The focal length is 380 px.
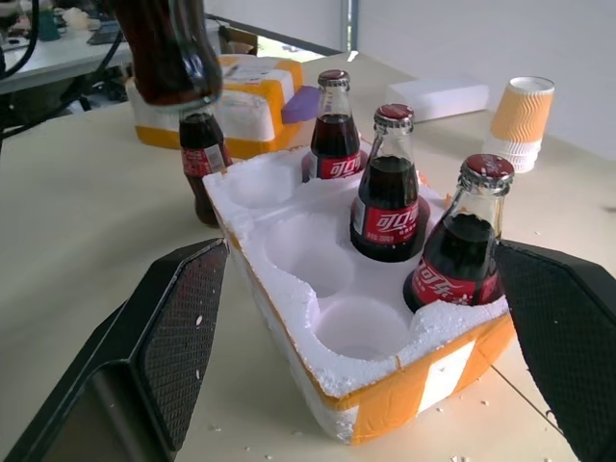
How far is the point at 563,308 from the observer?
2.86 inches

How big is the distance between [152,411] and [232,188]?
12.27 inches

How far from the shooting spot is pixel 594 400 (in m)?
0.064

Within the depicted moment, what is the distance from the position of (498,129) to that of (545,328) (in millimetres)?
503

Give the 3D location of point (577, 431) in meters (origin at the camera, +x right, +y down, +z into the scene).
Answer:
(0.050, 0.037, 0.069)

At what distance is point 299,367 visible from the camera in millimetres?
238

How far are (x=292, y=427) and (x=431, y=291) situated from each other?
0.141 meters

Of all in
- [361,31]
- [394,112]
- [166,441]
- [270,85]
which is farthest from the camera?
[361,31]

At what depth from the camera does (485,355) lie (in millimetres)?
267

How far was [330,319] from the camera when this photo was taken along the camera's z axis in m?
0.278

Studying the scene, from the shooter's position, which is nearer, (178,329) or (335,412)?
(178,329)

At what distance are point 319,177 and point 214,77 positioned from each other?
0.442 ft

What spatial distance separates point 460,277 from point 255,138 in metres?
0.396

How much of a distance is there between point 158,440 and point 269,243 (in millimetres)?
237

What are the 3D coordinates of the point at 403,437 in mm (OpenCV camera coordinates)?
(71, 146, 265)

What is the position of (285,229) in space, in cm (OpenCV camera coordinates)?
(-1.5, -0.1, 31.0)

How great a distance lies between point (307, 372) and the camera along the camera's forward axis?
217 mm

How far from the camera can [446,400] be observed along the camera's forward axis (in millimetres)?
283

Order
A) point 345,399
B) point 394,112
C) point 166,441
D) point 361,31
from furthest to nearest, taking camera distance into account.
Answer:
point 361,31
point 394,112
point 345,399
point 166,441

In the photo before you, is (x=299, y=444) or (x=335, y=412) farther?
(x=299, y=444)

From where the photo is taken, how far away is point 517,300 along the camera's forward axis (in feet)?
0.294

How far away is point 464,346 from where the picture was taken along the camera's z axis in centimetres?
23.1
